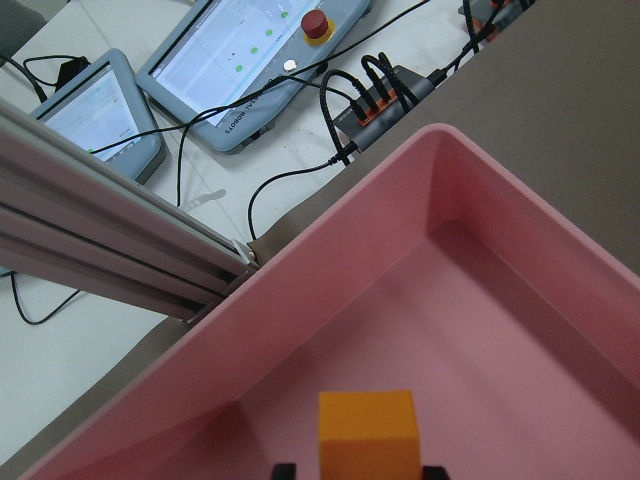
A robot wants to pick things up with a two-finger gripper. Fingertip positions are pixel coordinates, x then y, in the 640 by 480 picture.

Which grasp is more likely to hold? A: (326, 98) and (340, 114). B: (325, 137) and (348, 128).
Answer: B

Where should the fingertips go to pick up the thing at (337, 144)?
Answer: [[322, 134], [351, 124]]

